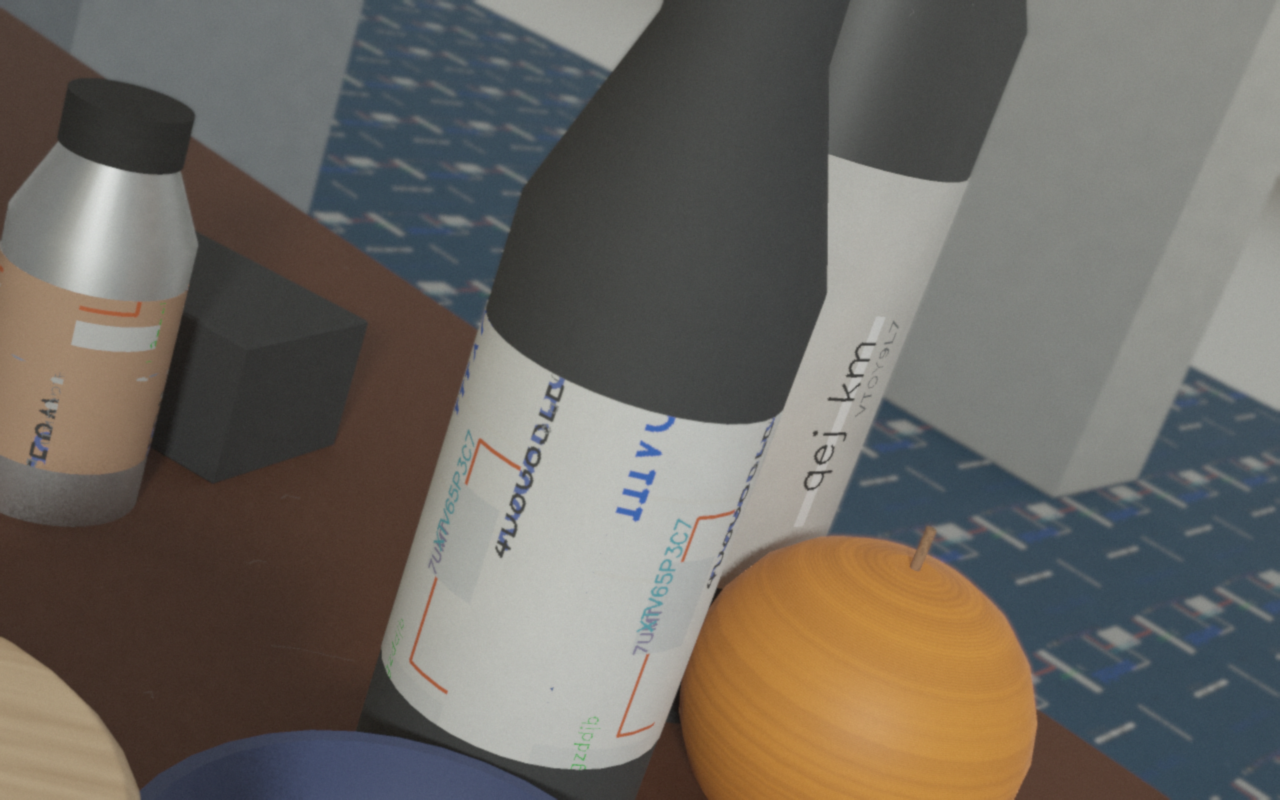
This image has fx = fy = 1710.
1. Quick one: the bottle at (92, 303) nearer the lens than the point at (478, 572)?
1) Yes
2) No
2
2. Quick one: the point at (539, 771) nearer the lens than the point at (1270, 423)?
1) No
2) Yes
2
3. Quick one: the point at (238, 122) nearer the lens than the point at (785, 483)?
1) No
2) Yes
1
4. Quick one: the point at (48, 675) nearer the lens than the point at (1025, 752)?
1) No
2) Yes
2
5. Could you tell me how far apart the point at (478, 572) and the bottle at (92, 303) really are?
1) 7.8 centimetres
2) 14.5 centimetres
2
